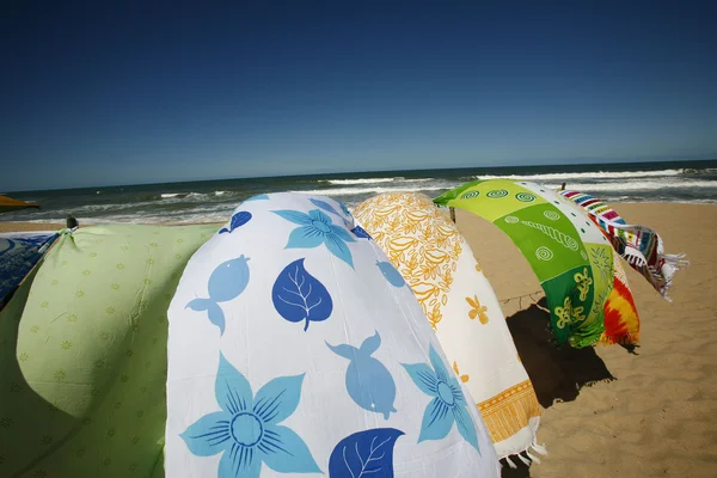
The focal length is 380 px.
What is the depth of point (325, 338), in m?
1.27
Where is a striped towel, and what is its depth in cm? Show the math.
Location: (633, 243)
Opposite edges: (561, 191), (672, 277)
Size in the image = sqrt((672 - 561)^2 + (277 - 191)^2) = 140 px
Actual size ≈ 95.0 cm
Distance = focal length * actual size / size in the image = 380 * 95.0 / 140 = 257.9 cm
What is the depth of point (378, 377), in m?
1.24
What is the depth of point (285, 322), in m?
1.26
